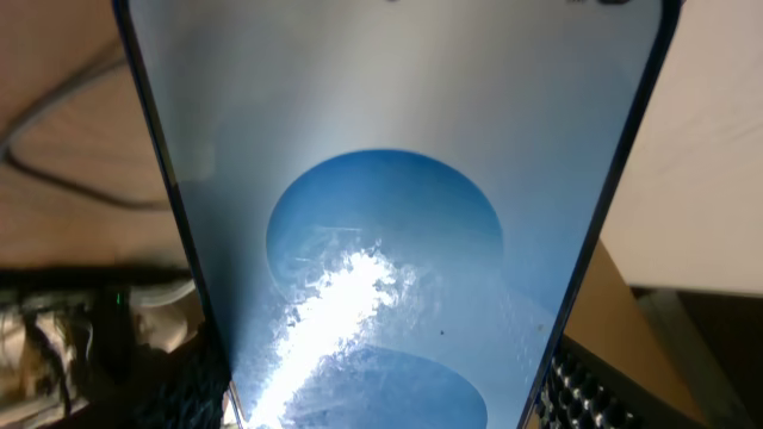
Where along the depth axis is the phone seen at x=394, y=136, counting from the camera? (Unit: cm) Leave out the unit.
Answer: 6.4
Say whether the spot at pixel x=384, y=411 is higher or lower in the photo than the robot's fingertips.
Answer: lower
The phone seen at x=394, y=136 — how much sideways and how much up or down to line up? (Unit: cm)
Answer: 0.3 to the right and 5.6 up
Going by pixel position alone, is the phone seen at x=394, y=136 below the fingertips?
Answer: no
